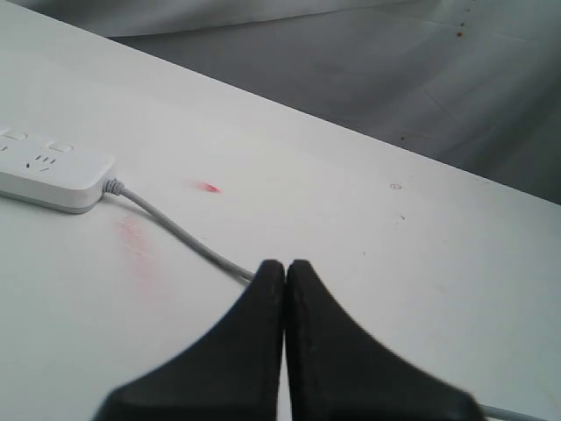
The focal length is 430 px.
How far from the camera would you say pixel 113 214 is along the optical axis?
15.34 inches

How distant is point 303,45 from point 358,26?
122 mm

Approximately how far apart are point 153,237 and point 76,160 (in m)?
0.10

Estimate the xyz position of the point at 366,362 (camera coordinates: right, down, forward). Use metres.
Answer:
(0.014, 0.026, 0.067)

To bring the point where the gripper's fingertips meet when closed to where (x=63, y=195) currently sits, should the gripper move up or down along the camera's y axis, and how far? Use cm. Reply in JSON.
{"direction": "up", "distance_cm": 3.1}

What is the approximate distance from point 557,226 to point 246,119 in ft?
1.49

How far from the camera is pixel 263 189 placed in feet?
1.59

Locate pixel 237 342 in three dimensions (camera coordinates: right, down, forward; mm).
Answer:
(-7, 26, 74)

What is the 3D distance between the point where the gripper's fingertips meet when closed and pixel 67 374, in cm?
21.1

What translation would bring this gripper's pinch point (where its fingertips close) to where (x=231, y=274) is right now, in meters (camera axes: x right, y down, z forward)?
(-0.042, 0.037, 0.249)

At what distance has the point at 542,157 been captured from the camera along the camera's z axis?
3.169 ft

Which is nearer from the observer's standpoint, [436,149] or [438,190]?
[438,190]

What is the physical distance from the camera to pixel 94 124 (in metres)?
0.50

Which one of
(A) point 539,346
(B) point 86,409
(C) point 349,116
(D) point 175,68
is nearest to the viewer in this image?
(B) point 86,409

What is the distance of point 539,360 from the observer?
38.1 centimetres

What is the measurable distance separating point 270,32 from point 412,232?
0.62 meters

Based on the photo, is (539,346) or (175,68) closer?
(539,346)

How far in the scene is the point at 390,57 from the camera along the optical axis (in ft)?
3.07

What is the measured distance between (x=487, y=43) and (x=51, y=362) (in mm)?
922

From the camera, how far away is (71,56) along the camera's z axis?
2.066 ft

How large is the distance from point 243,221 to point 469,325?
0.23 meters

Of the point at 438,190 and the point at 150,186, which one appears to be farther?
the point at 438,190

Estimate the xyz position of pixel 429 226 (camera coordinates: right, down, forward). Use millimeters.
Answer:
(177, 41, 511)

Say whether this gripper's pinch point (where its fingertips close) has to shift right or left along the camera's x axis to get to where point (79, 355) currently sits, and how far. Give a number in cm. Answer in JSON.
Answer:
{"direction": "left", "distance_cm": 12.9}

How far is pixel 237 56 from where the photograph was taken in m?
0.98

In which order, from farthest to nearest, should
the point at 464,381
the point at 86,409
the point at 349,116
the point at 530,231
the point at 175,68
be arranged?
the point at 349,116 > the point at 175,68 > the point at 530,231 > the point at 464,381 > the point at 86,409

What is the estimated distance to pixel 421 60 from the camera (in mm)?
927
